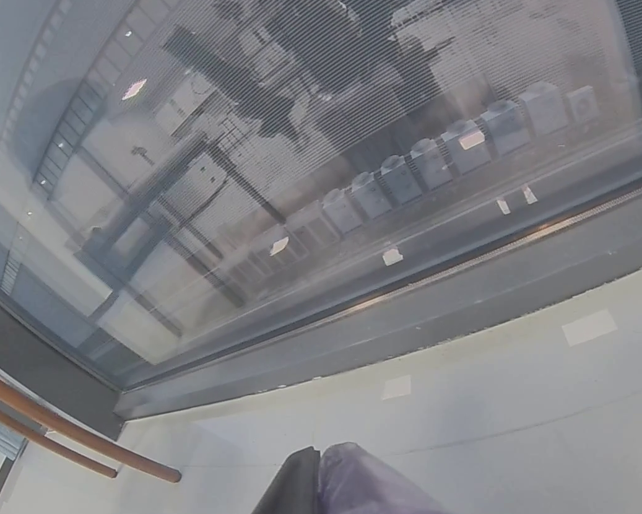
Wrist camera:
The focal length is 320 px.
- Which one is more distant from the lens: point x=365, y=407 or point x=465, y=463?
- point x=365, y=407
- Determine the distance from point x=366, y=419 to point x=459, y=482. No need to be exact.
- 6 inches
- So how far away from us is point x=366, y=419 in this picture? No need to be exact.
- 15 inches
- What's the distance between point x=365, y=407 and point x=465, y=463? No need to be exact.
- 6 inches
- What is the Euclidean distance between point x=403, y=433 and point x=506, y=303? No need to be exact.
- 8 inches
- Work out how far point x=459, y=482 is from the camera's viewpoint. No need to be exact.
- 10 inches
